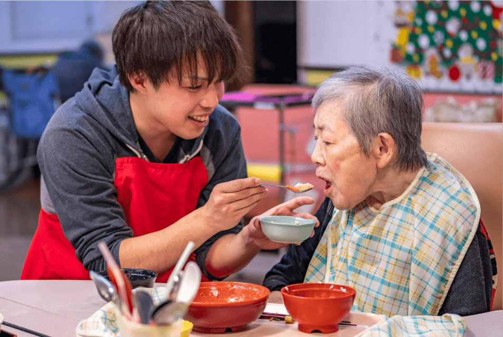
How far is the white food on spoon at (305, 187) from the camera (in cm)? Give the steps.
Edges: (293, 187), (313, 187)
Actual span across the view: about 3.8 cm
Apparent span = 313 - 293 = 20 px
Focal length: about 1070 px
Depth = focal length * actual span / apparent span = 1070 * 3.8 / 20 = 203.3 cm
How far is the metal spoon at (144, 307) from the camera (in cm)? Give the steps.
Edges: (139, 290), (148, 324)
Actual span across the view: about 4.8 cm
Apparent span = sqrt((148 - 139)^2 + (324 - 290)^2) = 35 px
Depth = focal length * actual span / apparent span = 1070 * 4.8 / 35 = 146.7 cm
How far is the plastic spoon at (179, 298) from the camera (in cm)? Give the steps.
Edges: (200, 269), (157, 325)
Actual span across the view: about 9.8 cm
Apparent span = sqrt((200 - 157)^2 + (325 - 269)^2) = 71 px
Depth = focal length * actual span / apparent span = 1070 * 9.8 / 71 = 147.7 cm
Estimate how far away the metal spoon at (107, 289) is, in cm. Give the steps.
Edges: (90, 270), (120, 308)
Actual span across the view: about 6.9 cm
Apparent span = sqrt((120 - 90)^2 + (308 - 270)^2) = 48 px
Depth = focal length * actual span / apparent span = 1070 * 6.9 / 48 = 153.8 cm
